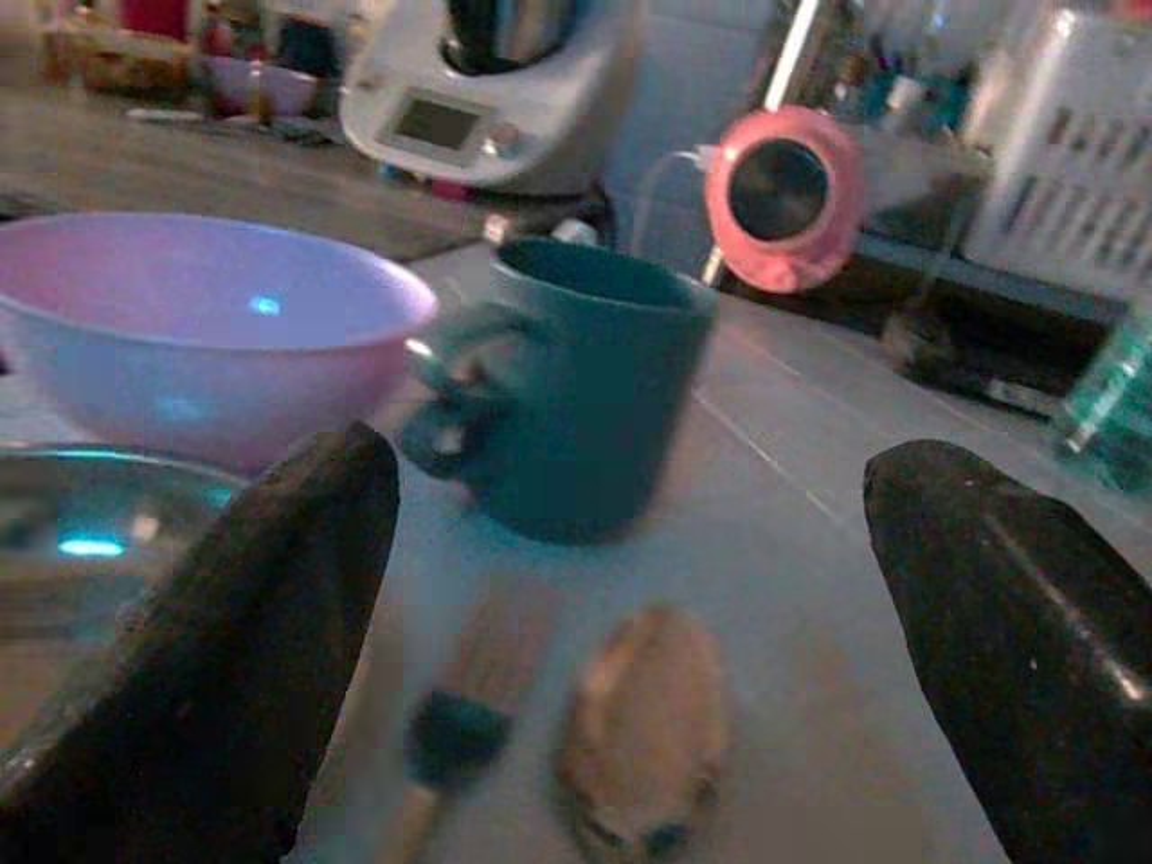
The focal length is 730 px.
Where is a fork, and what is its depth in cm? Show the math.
Position in the image: (461, 724)
Edge pixels: (421, 701), (507, 744)
Span in the image = √((507 − 421)² + (744 − 701)²) = 96 px
Physical span ≈ 2.3 cm
Distance from the camera = focal length × physical span ÷ span in the image = 730 × 2.3 ÷ 96 = 17.5 cm
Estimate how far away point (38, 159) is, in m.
0.554
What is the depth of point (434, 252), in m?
0.561
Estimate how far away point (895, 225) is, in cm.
61.8
